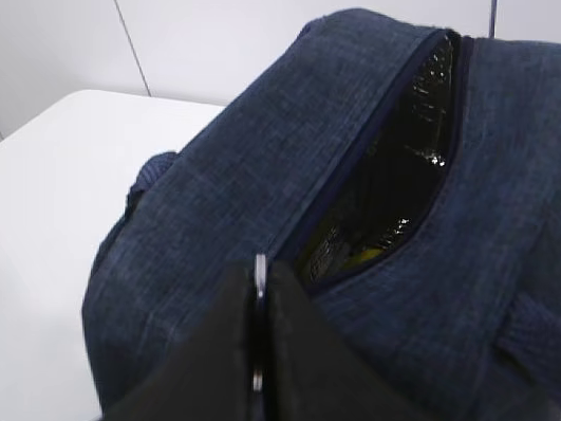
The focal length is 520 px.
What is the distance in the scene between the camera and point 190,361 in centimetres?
8.0

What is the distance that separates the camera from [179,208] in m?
0.141

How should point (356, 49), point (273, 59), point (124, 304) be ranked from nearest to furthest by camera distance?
point (124, 304), point (356, 49), point (273, 59)

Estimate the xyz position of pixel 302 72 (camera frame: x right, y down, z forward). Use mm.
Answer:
(7, -45, 167)

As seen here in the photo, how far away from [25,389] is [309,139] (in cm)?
30.4

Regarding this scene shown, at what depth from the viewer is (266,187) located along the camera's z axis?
0.150 meters

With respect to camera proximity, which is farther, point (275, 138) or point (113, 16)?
point (113, 16)

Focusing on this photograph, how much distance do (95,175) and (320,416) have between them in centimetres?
50.7

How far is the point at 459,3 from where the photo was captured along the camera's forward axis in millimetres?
418

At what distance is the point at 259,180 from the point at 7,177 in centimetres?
50.2

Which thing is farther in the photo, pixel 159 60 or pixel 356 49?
pixel 159 60

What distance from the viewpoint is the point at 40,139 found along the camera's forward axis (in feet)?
1.996

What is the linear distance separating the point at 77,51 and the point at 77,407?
0.508m

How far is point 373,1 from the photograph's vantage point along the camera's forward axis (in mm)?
450

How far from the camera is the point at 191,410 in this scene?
6.7cm

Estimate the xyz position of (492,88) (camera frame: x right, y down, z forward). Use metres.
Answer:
(0.069, -0.040, 0.171)

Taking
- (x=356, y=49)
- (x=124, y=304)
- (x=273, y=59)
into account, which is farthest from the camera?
(x=273, y=59)

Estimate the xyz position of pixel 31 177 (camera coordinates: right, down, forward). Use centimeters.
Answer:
(-26.7, -3.6, 54.9)

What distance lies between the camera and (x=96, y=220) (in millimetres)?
473

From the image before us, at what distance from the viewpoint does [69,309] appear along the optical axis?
0.401 m

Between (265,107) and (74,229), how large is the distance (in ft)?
1.195

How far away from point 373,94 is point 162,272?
8.8cm
